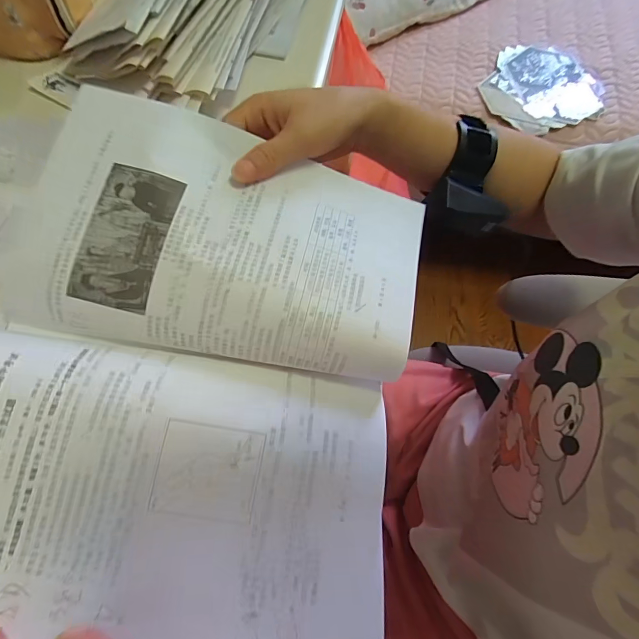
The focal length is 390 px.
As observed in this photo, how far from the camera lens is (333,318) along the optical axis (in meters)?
0.26

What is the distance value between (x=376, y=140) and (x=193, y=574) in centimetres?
31.8

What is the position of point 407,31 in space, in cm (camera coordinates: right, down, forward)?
(18.9, -62.0, 83.4)

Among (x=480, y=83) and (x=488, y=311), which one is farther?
(x=488, y=311)

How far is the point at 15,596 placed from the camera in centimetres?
20.1

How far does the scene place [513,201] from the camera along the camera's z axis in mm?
349

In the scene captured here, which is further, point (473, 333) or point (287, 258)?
point (473, 333)

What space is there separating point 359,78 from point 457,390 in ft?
1.50

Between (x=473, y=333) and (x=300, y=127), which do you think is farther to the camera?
(x=473, y=333)

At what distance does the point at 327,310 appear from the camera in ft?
0.84

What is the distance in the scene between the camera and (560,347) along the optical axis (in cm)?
27.0

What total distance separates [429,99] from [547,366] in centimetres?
69.3

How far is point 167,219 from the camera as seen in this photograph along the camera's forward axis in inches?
10.07

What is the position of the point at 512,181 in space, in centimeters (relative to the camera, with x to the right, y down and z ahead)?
(17.2, -12.3, 34.7)

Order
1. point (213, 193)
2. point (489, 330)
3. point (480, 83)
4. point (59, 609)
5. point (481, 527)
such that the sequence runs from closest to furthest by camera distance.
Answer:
1. point (59, 609)
2. point (213, 193)
3. point (481, 527)
4. point (480, 83)
5. point (489, 330)

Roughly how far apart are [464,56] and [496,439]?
2.759 ft

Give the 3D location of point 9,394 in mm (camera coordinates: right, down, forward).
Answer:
(-173, 42, 217)

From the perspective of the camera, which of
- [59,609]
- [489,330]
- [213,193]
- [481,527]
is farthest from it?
[489,330]

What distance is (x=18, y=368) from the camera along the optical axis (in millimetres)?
224

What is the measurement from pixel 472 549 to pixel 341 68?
0.58 m

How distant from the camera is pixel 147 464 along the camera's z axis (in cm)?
22.1

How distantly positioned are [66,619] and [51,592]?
0.02m

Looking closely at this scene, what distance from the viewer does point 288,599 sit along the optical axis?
0.21m
